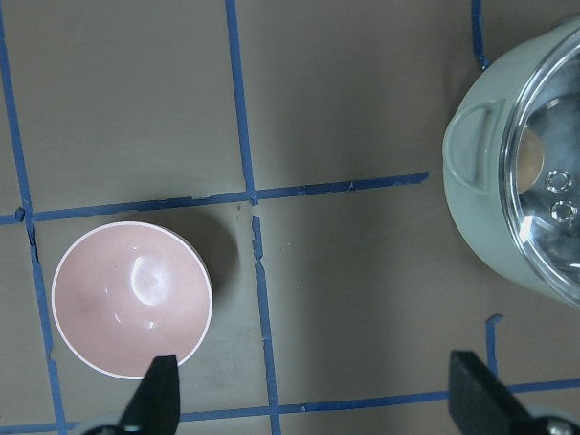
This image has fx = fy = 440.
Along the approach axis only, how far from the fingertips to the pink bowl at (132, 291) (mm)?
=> ~303 millimeters.
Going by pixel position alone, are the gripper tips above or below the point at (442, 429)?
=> Above.
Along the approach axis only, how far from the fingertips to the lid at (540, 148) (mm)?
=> ~251 millimeters.
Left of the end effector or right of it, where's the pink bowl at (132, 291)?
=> Left.
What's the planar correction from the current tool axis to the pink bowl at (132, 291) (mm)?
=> Left 165 millimeters / down 65 millimeters.
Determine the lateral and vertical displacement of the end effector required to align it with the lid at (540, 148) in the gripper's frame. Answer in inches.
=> Right 9.0 inches / up 3.3 inches.
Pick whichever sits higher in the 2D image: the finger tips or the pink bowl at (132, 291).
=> The pink bowl at (132, 291).
